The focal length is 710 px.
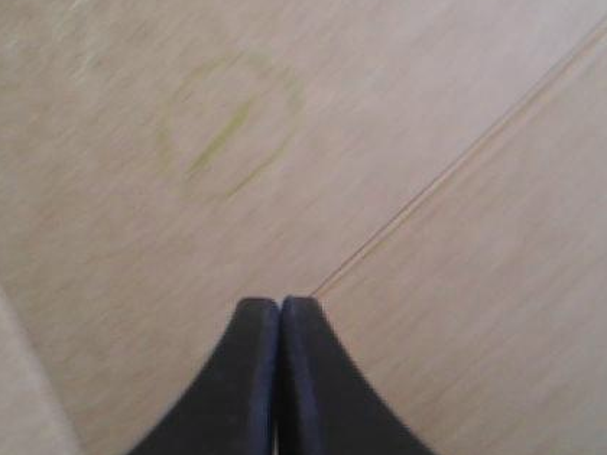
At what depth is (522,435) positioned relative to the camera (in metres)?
0.232

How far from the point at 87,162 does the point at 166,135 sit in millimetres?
36

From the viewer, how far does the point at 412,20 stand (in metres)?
0.269

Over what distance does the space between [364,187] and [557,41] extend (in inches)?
3.31

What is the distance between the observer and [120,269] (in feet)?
0.903

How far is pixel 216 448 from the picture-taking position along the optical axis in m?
0.077

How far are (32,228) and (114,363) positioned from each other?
2.63 inches

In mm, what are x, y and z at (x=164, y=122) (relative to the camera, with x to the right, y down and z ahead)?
(-57, -43, 286)

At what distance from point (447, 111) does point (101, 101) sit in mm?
142

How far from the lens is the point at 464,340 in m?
0.241

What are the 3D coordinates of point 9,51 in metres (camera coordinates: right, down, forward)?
(-0.133, -0.079, 0.313)

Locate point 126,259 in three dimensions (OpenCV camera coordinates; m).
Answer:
(-0.068, 0.012, 0.276)

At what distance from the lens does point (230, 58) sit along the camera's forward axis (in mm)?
286

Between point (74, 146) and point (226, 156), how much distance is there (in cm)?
6.8

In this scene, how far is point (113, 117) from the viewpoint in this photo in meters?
0.292

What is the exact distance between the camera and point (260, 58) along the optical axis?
28.2cm

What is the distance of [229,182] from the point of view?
273mm

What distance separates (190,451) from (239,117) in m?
0.214
